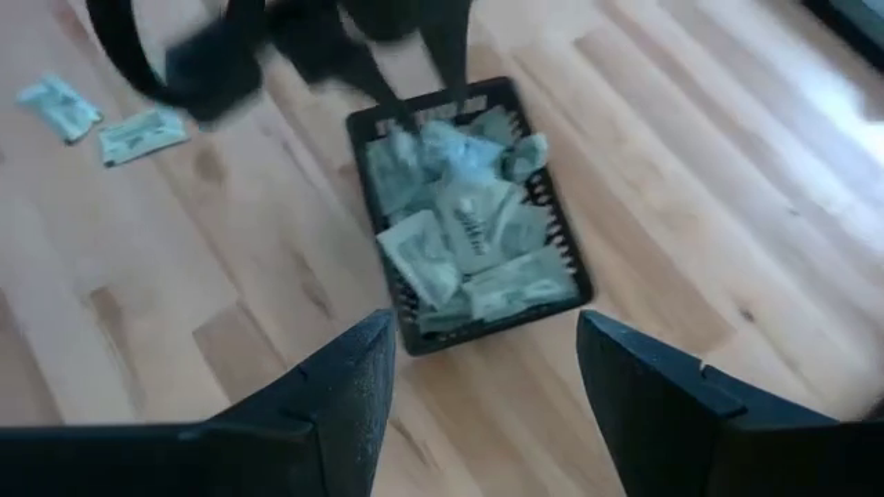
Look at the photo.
the tray located at (463, 221) approach depth from the fingertips: 17 centimetres.
